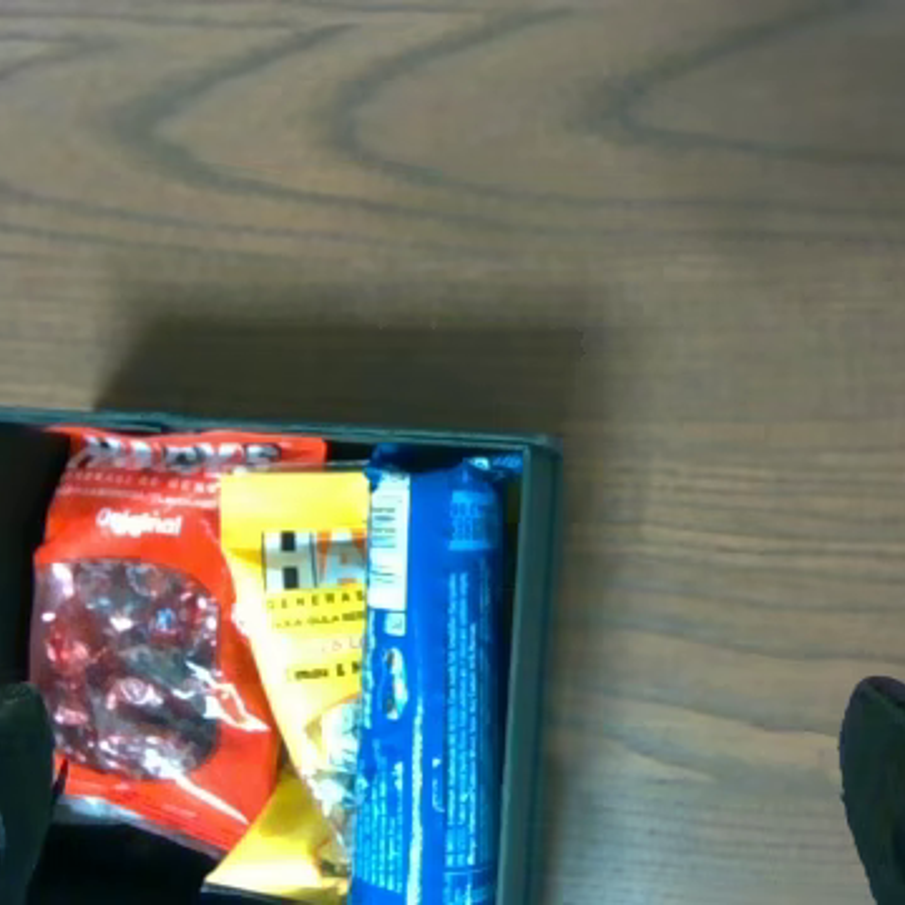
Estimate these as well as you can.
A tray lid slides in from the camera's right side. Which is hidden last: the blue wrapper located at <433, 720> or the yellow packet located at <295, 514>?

the yellow packet

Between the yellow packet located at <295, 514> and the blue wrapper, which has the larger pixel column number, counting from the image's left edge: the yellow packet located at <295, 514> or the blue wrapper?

the blue wrapper

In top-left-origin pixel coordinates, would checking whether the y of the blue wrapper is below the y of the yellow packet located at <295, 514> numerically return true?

no

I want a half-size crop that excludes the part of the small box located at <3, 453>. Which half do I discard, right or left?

left

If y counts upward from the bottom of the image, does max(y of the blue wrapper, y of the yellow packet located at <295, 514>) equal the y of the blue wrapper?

no

